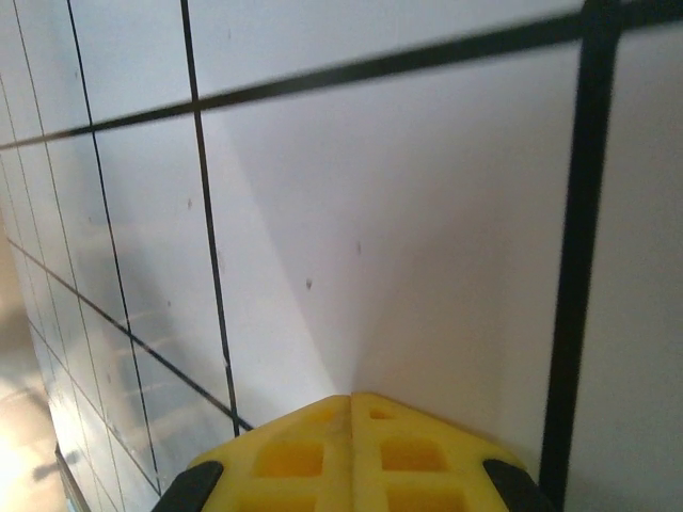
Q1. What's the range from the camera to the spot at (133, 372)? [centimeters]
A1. About 22.3 centimeters.

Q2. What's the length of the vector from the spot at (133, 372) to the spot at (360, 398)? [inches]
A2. About 7.1 inches.

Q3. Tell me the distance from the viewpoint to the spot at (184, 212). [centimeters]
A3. About 13.7 centimeters.

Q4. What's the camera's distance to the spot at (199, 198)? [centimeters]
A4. About 12.7 centimeters.

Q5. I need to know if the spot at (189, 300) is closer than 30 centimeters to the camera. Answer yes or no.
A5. Yes.

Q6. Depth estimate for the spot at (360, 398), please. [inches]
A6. About 3.3 inches.

